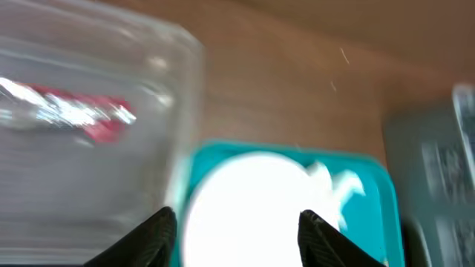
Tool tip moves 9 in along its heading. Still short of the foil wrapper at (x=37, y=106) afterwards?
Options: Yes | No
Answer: No
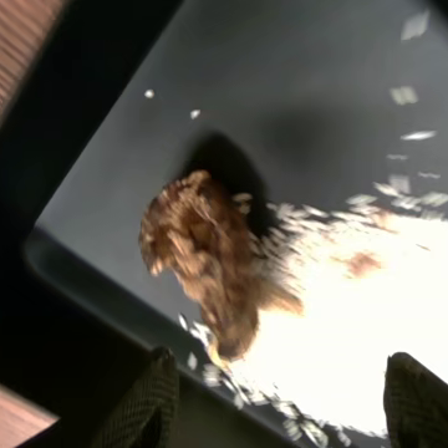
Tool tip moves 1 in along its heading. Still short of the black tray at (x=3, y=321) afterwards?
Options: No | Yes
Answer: Yes
